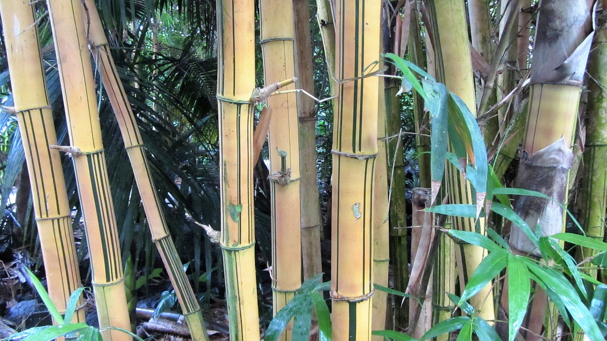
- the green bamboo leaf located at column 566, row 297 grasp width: 3 centimeters.
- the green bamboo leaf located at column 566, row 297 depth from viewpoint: 83 centimeters.
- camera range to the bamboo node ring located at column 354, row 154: 84 centimeters.
